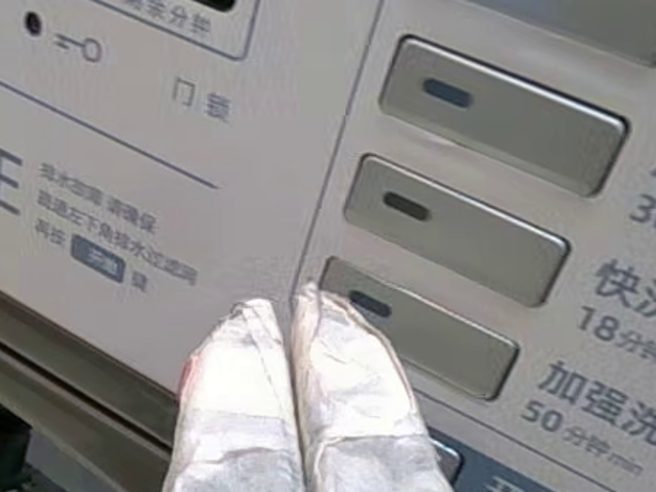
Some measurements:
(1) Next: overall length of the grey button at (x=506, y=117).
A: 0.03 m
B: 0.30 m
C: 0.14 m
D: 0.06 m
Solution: A: 0.03 m
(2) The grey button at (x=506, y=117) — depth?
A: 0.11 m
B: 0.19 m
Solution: A: 0.11 m
